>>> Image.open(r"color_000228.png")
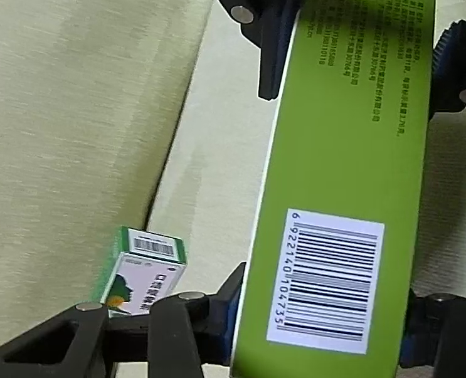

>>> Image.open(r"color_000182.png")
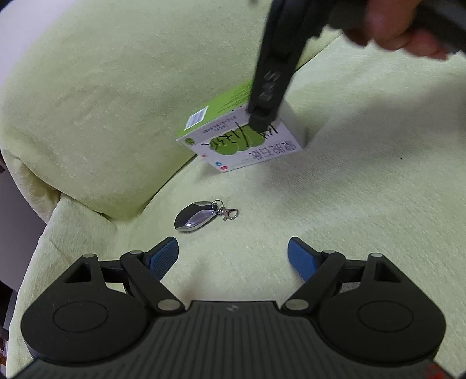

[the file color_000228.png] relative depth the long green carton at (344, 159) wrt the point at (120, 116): -328 millimeters
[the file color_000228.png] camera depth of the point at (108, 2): 422 millimeters
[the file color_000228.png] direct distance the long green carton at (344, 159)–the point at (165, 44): 378 millimeters
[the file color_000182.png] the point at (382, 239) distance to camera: 114 millimeters
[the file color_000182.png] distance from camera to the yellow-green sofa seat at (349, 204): 146 millimeters
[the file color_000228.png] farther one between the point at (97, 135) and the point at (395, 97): the point at (97, 135)
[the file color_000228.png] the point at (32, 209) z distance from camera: 400 millimeters
